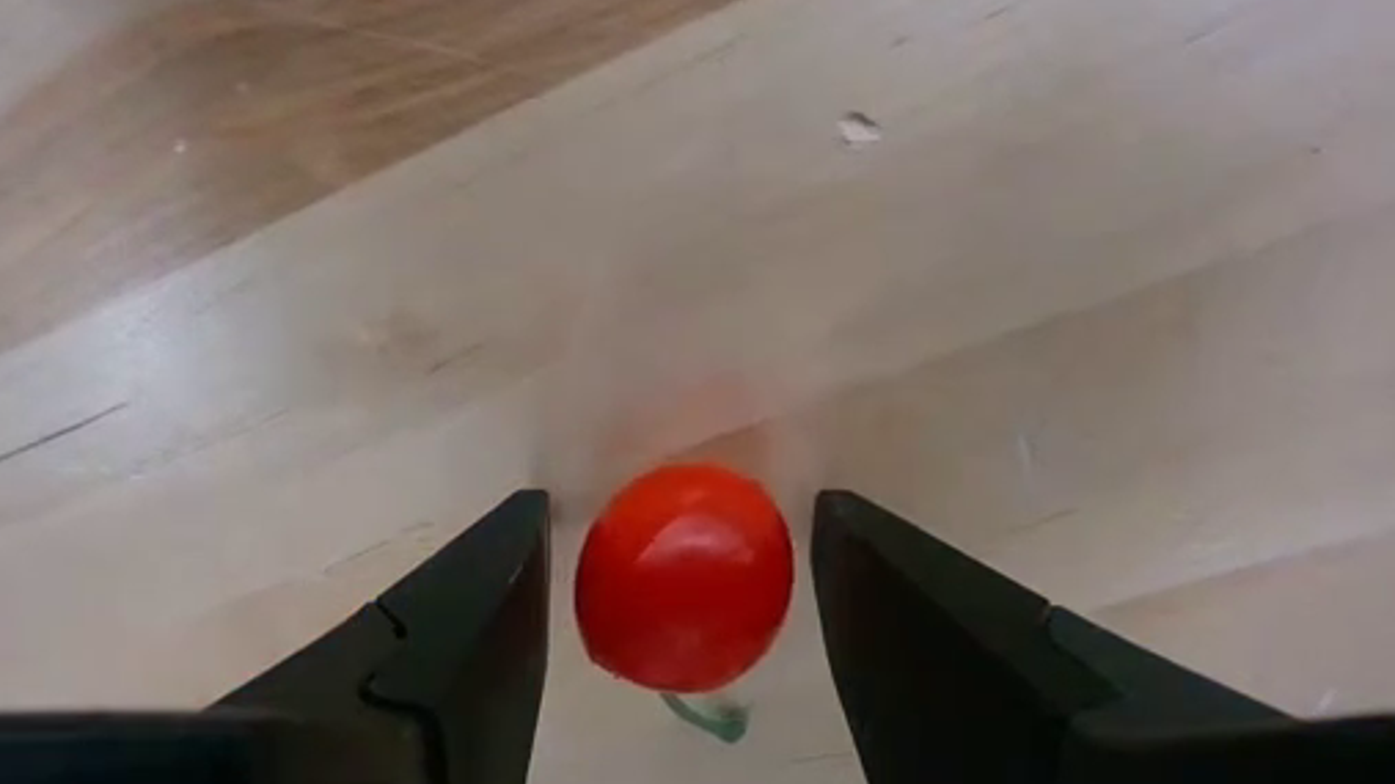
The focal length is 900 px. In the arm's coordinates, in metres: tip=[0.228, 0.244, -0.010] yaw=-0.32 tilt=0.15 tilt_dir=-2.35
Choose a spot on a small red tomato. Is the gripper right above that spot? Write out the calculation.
Small red tomato: pixel (683, 579)
Going straight down, the gripper lands at: (698, 537)
Error right in the image ≈ -0.002 m
Error up in the image ≈ 0.005 m, ignoring height (the point only appears below the landing spot because of the viewpoint)
Image right, in the arm's axes = (cos(yaw), sin(yaw)) = (cos(-0.32), sin(-0.32)) = (0.949, -0.315)
Image up, in the arm's axes = (-sin(yaw), cos(yaw)) = (0.315, 0.949)
Move = error right * image right + error up * image up = -0.002 * (0.949, -0.315) + 0.005 * (0.315, 0.949) = (0.000, 0.005) m
Target = tip + move = (0.228, 0.244) + (0.000, 0.005) = (0.228, 0.249) m
Distance to move = sqrt(0.000^2 + 0.005^2) = 0.005 m
Lined up (within 0.02 m)? 0.005 < 0.02, so yes
